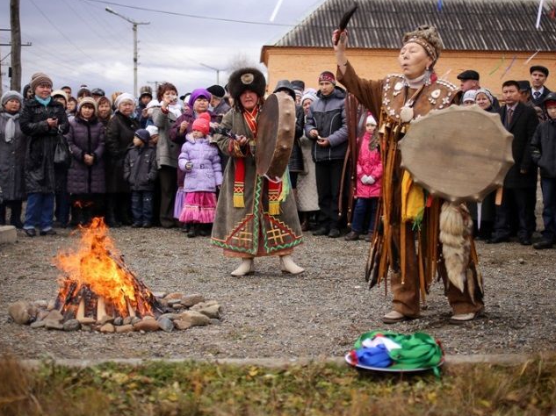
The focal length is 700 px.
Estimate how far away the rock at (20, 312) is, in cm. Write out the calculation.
Edge pixels: (7, 312), (36, 312)
True size ≈ 20.9 cm
Apparent size = 36 − 7 = 29 px
Distance from the camera = focal length × true size ÷ apparent size = 700 × 20.9 ÷ 29 = 504.5 cm
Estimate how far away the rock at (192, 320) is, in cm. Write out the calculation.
Edge pixels: (174, 324), (209, 318)
True size ≈ 25.9 cm
Apparent size = √((209 − 174)² + (324 − 318)²) = 36 px
Distance from the camera = focal length × true size ÷ apparent size = 700 × 25.9 ÷ 36 = 503.6 cm
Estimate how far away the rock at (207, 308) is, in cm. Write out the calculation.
Edge pixels: (191, 306), (219, 317)
True size ≈ 23.0 cm
Apparent size = √((219 − 191)² + (317 − 306)²) = 30 px
Distance from the camera = focal length × true size ÷ apparent size = 700 × 23.0 ÷ 30 = 536.7 cm
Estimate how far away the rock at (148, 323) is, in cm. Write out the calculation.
Edge pixels: (133, 325), (159, 324)
True size ≈ 18.2 cm
Apparent size = √((159 − 133)² + (325 − 324)²) = 26 px
Distance from the camera = focal length × true size ÷ apparent size = 700 × 18.2 ÷ 26 = 490.0 cm
